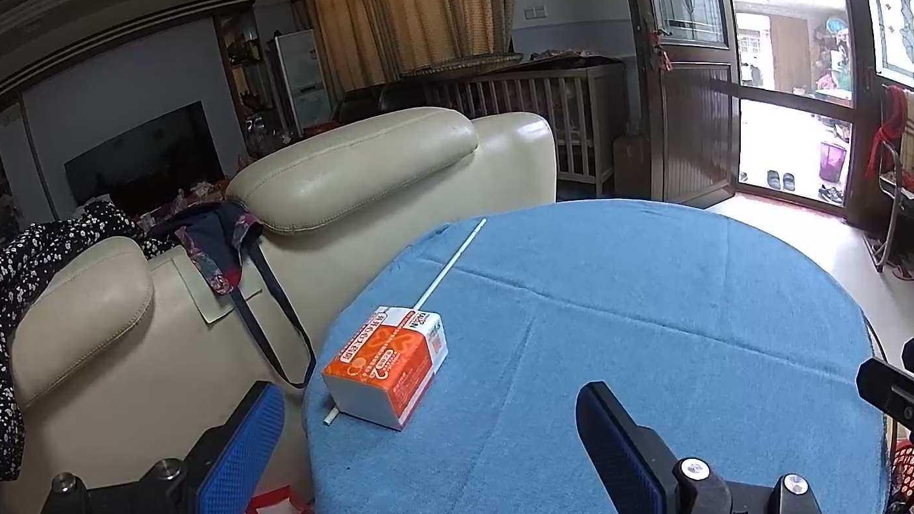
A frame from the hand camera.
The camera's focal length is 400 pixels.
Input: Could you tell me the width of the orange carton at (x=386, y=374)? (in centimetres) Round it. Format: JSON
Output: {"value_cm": 10}
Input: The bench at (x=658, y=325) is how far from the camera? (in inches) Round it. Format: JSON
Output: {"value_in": 19}
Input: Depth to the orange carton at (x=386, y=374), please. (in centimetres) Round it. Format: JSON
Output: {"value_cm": 40}
